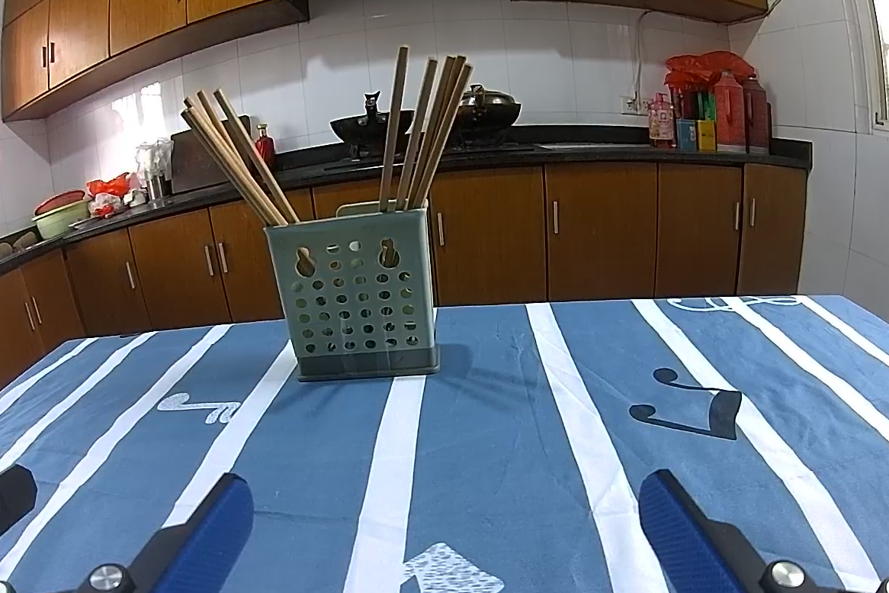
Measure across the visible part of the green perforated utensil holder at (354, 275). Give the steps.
Actual size ≈ 12.9 cm
Opposite edges: (280, 298), (431, 285)
Size in the image = √((431 - 280)² + (298 - 285)²) = 152 px
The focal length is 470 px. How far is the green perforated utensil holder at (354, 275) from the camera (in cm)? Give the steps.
Distance = focal length × actual size / size in the image = 470 × 12.9 / 152 = 39.9 cm
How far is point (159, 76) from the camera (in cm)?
166.3
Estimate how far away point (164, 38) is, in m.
1.327
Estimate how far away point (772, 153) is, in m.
1.580
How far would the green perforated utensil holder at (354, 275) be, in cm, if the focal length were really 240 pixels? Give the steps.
Distance = focal length × actual size / size in the image = 240 × 12.9 / 152 = 20.4 cm
